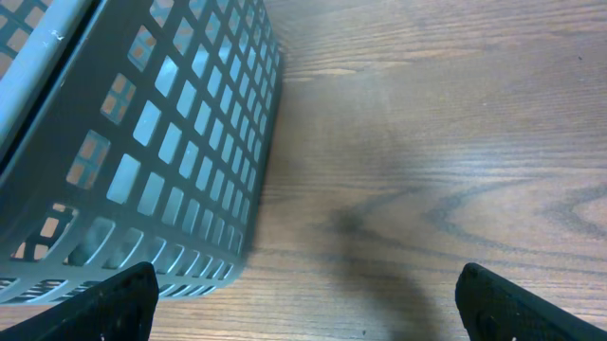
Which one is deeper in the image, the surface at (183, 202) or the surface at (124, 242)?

the surface at (183, 202)

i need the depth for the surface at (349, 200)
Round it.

0.35 metres

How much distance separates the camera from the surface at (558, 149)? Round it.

0.31 metres

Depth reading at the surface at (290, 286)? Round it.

0.32 metres

